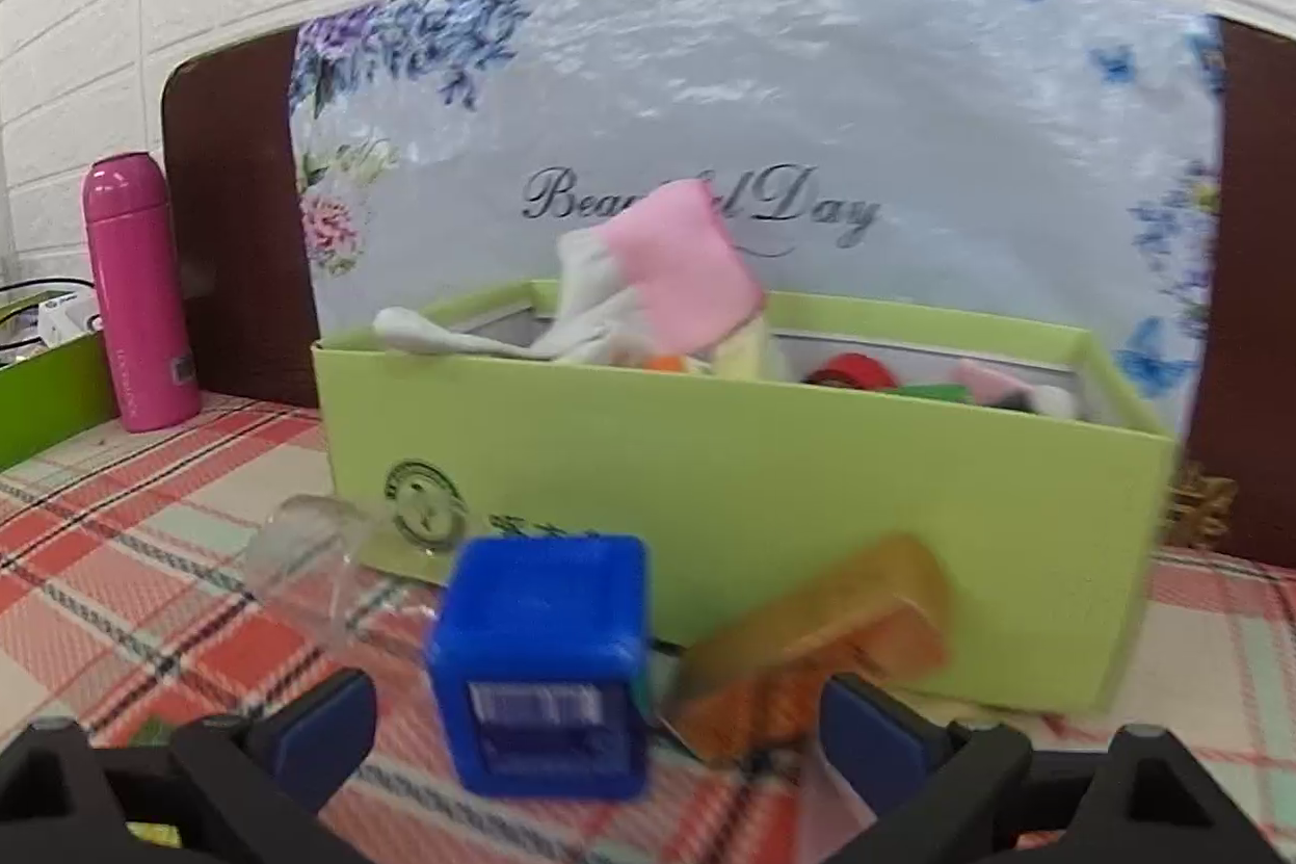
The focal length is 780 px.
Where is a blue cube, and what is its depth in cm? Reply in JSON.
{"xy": [547, 665], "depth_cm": 17.7}
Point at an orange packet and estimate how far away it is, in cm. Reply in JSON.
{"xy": [812, 639], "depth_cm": 18.4}
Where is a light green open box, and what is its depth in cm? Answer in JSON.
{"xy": [739, 494], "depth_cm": 21.1}
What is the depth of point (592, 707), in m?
0.181
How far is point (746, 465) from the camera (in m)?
0.206
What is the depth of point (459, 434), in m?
0.247
